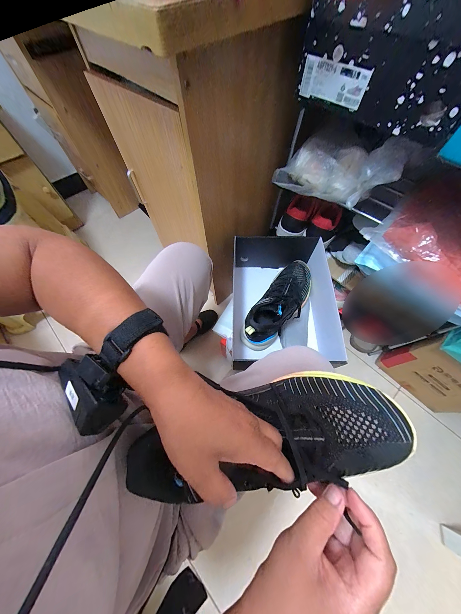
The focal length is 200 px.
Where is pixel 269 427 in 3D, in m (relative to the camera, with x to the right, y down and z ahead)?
(0.039, 0.121, 0.200)

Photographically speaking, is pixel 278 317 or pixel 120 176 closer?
pixel 278 317

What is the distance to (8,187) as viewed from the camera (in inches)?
23.52

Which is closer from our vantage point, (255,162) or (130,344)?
(130,344)

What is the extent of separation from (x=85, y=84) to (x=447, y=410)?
1.290 meters

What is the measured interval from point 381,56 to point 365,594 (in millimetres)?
571

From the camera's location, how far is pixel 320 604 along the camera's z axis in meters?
0.150

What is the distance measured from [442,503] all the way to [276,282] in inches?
30.16

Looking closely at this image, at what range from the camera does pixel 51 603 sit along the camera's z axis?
12.0 cm

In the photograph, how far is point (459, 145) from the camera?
26.2 cm

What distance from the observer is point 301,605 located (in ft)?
0.509

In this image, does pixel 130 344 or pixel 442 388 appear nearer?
pixel 130 344

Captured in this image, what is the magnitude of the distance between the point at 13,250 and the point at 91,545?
0.244 metres

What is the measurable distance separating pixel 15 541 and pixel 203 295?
1.255ft

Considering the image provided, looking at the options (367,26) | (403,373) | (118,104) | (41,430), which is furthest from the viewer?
(403,373)

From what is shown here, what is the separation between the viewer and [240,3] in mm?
239

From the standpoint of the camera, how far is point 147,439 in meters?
0.211

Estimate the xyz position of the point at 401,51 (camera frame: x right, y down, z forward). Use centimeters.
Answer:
(21.9, -32.8, 25.6)

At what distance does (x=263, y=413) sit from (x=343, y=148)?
0.533m

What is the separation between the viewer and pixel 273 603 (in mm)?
166

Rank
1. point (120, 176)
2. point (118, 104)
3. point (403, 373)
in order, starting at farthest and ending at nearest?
point (120, 176), point (403, 373), point (118, 104)

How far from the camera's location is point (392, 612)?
47.6 centimetres

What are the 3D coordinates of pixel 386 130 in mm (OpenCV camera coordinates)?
(242, -275, 311)
